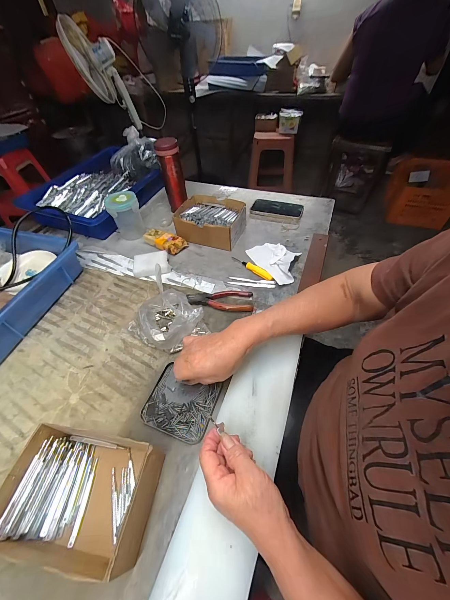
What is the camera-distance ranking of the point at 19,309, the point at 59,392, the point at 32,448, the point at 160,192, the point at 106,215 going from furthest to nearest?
the point at 160,192 > the point at 106,215 > the point at 19,309 > the point at 59,392 > the point at 32,448

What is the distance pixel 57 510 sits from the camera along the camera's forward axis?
0.936 feet

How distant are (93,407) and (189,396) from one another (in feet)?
0.493

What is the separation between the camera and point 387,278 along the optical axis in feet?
0.954

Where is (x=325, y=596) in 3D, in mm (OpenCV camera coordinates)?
(81, 239, 193)

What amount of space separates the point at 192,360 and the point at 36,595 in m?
0.285

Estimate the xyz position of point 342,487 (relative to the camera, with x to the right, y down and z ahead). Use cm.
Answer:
(12.1, 19.2, 24.6)

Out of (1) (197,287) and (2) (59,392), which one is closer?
(2) (59,392)

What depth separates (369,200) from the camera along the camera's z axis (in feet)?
5.128

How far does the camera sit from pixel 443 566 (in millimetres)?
154

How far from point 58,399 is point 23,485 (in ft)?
0.420

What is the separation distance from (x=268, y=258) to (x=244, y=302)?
13.9 centimetres

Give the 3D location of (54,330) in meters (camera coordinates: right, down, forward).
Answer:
(-0.335, 0.061, 0.472)

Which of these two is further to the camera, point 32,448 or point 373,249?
point 373,249

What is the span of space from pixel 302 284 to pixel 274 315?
19.7cm

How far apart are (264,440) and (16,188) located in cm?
209.9

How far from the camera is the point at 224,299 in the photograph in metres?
0.499

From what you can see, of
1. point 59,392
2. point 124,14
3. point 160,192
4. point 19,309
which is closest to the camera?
point 59,392

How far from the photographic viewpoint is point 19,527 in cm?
26.2

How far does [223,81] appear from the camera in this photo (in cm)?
147.1

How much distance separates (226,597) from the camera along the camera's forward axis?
0.238 meters

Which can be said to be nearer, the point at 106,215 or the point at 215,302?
the point at 215,302

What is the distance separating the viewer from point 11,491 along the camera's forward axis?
26.5 centimetres
